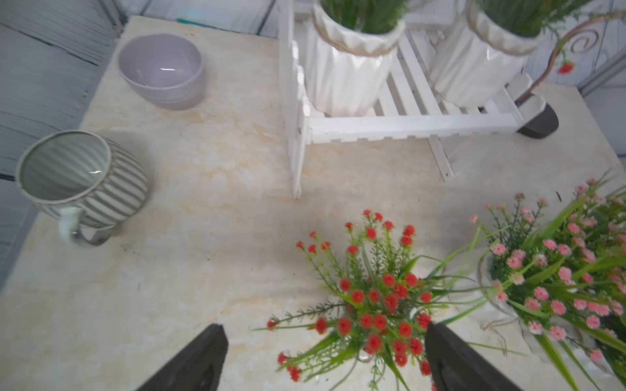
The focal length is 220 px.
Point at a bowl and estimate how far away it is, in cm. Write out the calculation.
Location: (159, 60)
Edges: (161, 33), (161, 106)
Size in the image = 106 - 33 = 73 px
Physical size ≈ 11.4 cm
Depth = focal length × physical size / size in the image = 220 × 11.4 / 73 = 34.4 cm
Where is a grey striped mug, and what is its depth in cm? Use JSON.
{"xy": [79, 175], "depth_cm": 27.5}
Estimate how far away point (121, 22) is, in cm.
43.9
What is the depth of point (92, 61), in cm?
39.5
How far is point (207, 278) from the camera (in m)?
0.282
